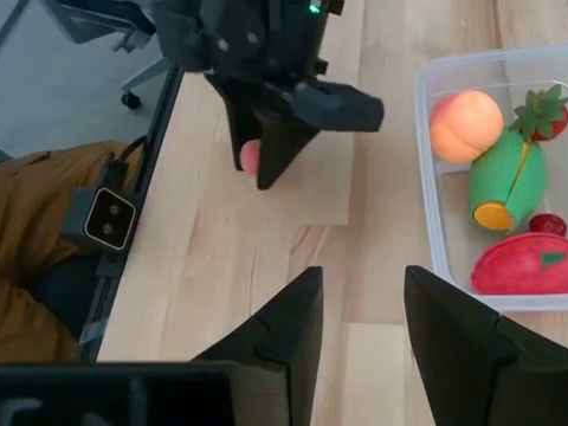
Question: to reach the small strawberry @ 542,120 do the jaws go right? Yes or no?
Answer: Yes.

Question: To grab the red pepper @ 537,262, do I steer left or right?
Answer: Right.

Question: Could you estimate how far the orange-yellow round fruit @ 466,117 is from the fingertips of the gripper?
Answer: 184 millimetres.

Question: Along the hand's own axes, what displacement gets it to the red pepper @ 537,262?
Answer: Right by 112 millimetres, then down by 51 millimetres, then forward by 111 millimetres.

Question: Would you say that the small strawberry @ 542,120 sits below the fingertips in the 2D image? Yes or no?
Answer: No.

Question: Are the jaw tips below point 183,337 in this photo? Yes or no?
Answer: No.

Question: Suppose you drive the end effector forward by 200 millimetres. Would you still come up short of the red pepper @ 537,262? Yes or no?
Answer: No.

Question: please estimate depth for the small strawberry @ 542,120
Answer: 267 millimetres.

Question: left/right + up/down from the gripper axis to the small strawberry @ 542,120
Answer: Right by 134 millimetres, then up by 25 millimetres.

